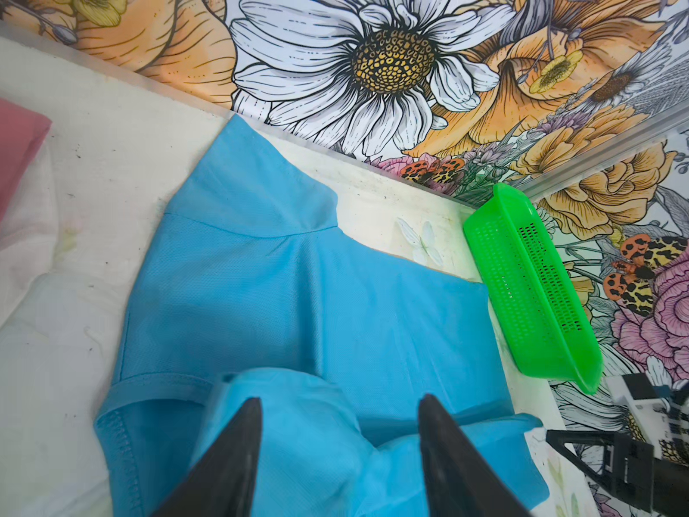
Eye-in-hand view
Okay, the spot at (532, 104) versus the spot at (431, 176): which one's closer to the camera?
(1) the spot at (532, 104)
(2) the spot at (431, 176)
(1)
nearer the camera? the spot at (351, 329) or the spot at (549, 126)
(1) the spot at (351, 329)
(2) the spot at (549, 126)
(1)
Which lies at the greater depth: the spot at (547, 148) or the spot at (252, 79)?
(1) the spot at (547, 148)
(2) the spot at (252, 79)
(1)
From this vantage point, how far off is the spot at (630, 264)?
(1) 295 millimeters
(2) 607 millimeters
(2)
